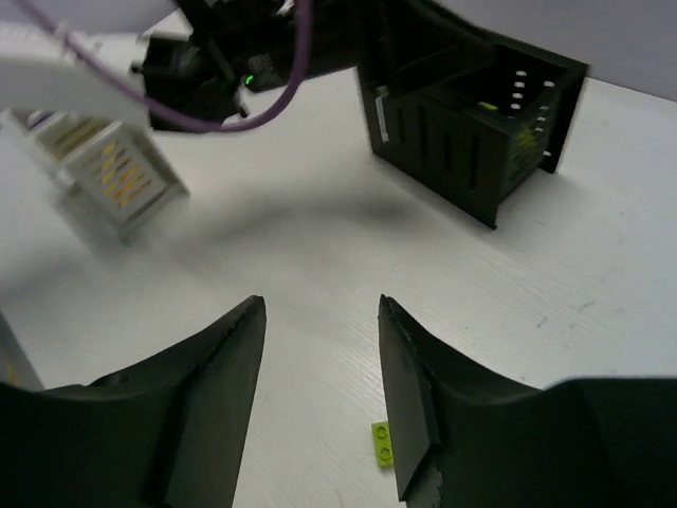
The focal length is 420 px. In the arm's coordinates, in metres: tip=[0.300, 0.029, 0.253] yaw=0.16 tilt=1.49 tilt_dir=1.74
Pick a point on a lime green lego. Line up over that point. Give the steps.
Lime green lego: at (379, 429)
Where the gripper would land: (381, 442)
Gap right in the image ≈ -0.001 m
Gap up in the image ≈ 0.007 m
Image right, in the arm's axes = (cos(yaw), sin(yaw)) = (cos(0.16), sin(0.16)) = (0.987, 0.159)
Image up, in the arm's axes = (-sin(yaw), cos(yaw)) = (-0.159, 0.987)
Move = gap right * image right + gap up * image up = -0.001 * (0.987, 0.159) + 0.007 * (-0.159, 0.987) = (-0.002, 0.007) m
Goal = tip + move = (0.300, 0.029) + (-0.002, 0.007) = (0.298, 0.036) m
Distance to move = sqrt((-0.002)^2 + 0.007^2) = 0.007 m
Lined up before the move (within 0.02 m)? 0.007 < 0.02, so yes
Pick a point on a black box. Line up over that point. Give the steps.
Black box: at (471, 134)
Where the gripper would land: (381, 442)
Gap right in the image ≈ 0.101 m
Gap up in the image ≈ 0.223 m
Image right, in the arm's axes = (cos(yaw), sin(yaw)) = (cos(0.16), sin(0.16)) = (0.987, 0.159)
Image up, in the arm's axes = (-sin(yaw), cos(yaw)) = (-0.159, 0.987)
Move = gap right * image right + gap up * image up = 0.101 * (0.987, 0.159) + 0.223 * (-0.159, 0.987) = (0.064, 0.236) m
Goal = tip + move = (0.300, 0.029) + (0.064, 0.236) = (0.364, 0.265) m
Distance to move = sqrt(0.064^2 + 0.236^2) = 0.245 m
Lined up before the move (within 0.02 m)? 0.245 >= 0.02, so no
